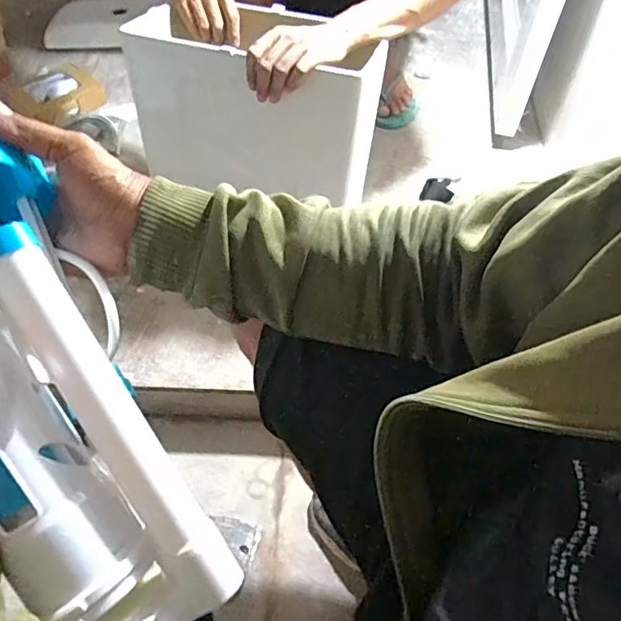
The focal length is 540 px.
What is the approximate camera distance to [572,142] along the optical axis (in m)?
1.078

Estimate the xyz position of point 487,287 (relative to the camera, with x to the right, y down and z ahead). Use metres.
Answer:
(0.114, -0.015, 0.346)

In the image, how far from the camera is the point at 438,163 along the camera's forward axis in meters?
1.068

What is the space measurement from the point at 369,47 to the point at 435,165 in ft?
1.365

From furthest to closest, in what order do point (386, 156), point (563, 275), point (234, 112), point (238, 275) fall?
point (386, 156)
point (234, 112)
point (238, 275)
point (563, 275)

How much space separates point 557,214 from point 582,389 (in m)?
0.111

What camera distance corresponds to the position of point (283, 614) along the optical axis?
67.1cm

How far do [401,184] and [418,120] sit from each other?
202 mm

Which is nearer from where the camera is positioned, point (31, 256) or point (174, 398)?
point (31, 256)

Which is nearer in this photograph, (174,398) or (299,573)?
(299,573)

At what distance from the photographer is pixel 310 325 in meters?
0.399

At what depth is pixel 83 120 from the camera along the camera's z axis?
1069 mm

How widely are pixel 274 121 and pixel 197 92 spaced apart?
11.6 centimetres

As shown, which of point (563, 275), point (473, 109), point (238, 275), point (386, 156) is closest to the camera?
point (563, 275)

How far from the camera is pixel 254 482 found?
77.1 cm

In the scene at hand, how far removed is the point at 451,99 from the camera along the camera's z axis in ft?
3.985

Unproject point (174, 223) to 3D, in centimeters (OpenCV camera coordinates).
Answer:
(-9.6, -6.1, 37.5)

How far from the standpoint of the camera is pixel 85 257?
1.247ft

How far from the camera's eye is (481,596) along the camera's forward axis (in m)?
0.313

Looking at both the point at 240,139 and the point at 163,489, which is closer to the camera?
the point at 163,489

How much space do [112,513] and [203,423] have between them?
1.634 ft

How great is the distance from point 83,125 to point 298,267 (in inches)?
35.16

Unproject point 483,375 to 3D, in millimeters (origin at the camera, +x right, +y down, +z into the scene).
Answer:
(94, 35, 294)
